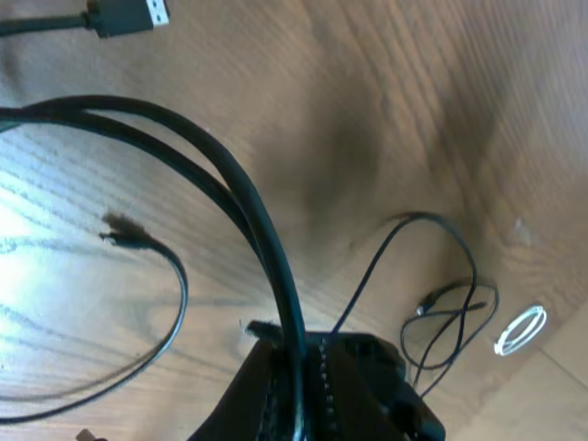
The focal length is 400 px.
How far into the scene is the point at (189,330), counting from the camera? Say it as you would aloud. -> thirty-two centimetres
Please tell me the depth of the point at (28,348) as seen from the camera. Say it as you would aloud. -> twenty-six centimetres
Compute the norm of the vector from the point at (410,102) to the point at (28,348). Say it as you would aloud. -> thirty-two centimetres
